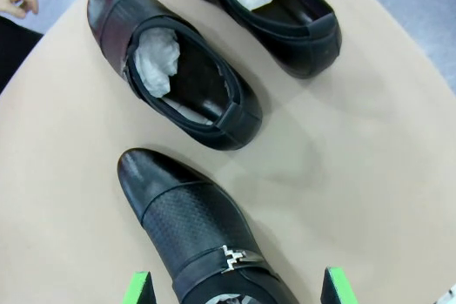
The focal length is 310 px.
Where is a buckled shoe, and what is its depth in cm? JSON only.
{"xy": [209, 242], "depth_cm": 27.1}
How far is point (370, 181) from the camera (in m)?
0.307
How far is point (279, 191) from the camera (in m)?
0.323
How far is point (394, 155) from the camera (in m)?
0.300
